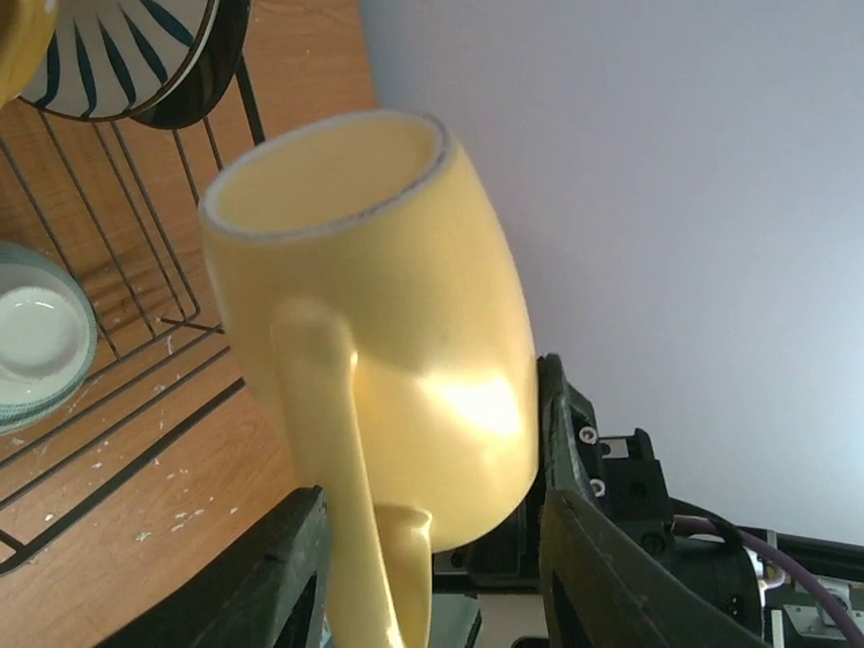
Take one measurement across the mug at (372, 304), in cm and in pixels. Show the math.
Actual size ≈ 11.8 cm
Edges: (309, 125), (457, 545)
Size in pixels = √((457 - 309)² + (545 - 125)²) = 445 px
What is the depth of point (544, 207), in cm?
73.2
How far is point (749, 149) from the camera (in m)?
0.613
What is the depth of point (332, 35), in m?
0.617
